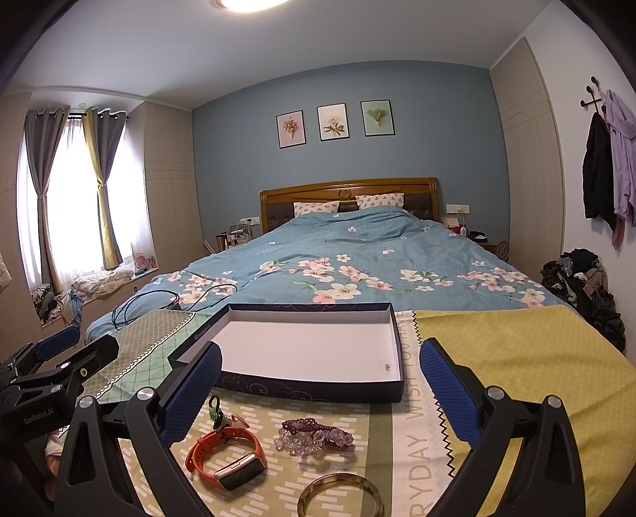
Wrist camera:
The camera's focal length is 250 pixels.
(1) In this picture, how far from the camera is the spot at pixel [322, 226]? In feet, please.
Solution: approximately 6.5 ft
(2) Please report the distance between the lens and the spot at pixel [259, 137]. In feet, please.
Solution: approximately 7.7 ft
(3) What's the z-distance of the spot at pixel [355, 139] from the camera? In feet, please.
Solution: approximately 7.0 ft
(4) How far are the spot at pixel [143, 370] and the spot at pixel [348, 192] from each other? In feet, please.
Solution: approximately 7.4 ft
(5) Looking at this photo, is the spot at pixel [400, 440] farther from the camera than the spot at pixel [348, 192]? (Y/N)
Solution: N
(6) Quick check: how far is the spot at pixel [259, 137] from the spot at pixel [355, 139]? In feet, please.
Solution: approximately 3.5 ft
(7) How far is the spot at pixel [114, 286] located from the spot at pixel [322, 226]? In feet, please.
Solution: approximately 6.5 ft
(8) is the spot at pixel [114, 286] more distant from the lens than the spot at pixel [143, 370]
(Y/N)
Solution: Y
